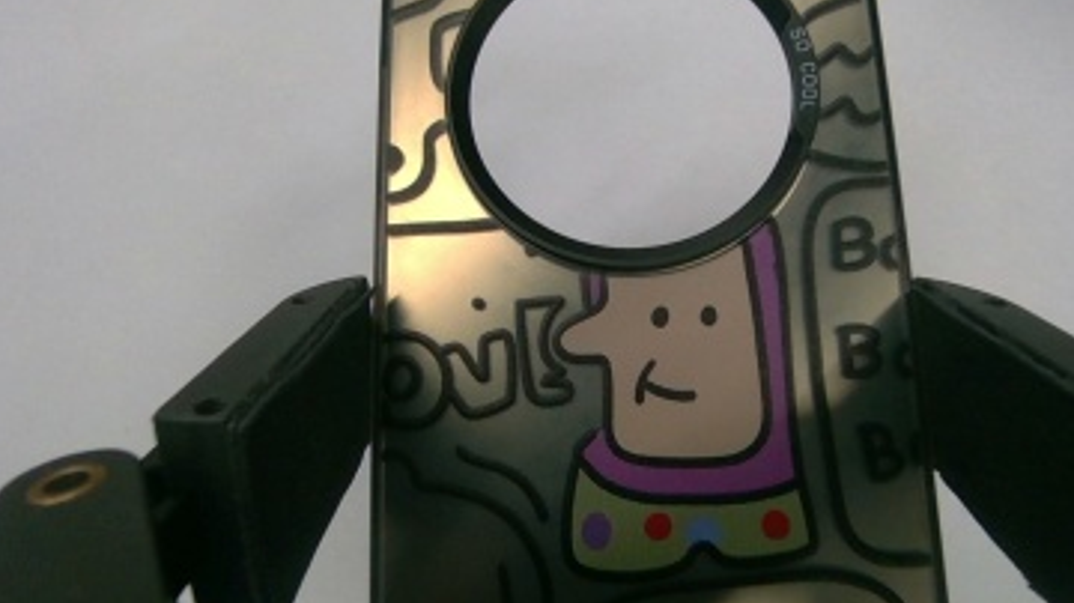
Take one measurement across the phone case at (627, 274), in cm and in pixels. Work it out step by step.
True size ≈ 7.0 cm
Edge pixels: (380, 274), (905, 274)
Size in pixels = 905 - 380 = 525 px
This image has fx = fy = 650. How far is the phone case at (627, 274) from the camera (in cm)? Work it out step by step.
Depth = focal length · true size / size in pixels = 650 · 7.0 / 525 = 8.7 cm
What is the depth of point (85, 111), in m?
0.245
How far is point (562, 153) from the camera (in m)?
0.222
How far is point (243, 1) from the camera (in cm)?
26.7
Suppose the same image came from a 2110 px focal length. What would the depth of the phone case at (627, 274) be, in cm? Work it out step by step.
Depth = focal length · true size / size in pixels = 2110 · 7.0 / 525 = 28.1 cm
